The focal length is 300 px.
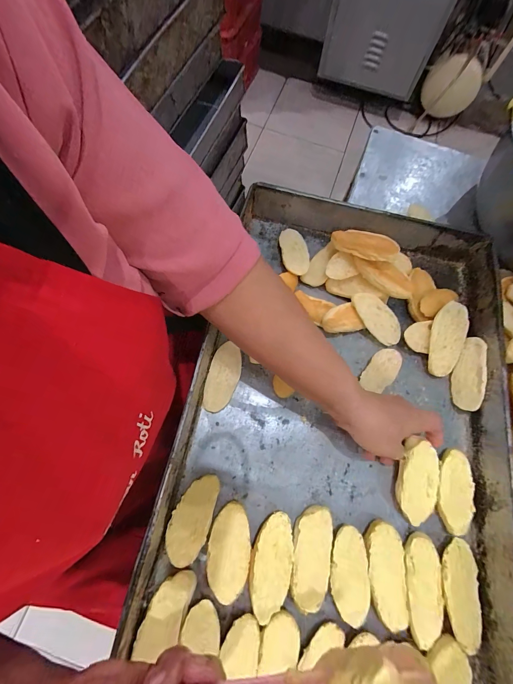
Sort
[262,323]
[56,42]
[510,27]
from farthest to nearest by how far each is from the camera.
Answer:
1. [510,27]
2. [262,323]
3. [56,42]

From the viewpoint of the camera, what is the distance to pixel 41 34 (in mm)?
122

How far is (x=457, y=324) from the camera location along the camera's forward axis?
0.407 m

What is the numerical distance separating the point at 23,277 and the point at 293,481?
341 millimetres

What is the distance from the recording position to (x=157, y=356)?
0.239m

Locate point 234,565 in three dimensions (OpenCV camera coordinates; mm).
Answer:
(-24, 237, 318)

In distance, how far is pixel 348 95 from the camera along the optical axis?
1552 mm

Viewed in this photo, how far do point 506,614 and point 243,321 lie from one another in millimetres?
384

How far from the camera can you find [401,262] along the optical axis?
43.1cm

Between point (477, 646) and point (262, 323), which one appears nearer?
point (262, 323)

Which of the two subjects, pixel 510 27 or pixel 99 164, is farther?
pixel 510 27

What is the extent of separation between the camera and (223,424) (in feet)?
1.253

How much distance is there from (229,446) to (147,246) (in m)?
0.261

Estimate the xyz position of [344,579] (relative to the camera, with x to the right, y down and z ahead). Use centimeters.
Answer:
(9.4, 25.4, 32.1)

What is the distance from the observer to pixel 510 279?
1.486 ft

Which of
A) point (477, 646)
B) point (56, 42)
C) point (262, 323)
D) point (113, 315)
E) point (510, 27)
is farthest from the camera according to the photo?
point (510, 27)

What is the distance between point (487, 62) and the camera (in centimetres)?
138.3

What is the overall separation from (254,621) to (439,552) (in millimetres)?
219

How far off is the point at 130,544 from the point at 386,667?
11.25 inches

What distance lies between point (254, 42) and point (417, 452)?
6.320ft

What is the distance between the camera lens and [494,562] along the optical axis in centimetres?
31.8

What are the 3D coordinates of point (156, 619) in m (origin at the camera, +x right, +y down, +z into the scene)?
(-0.099, 0.276, 0.299)

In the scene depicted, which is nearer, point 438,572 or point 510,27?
point 438,572
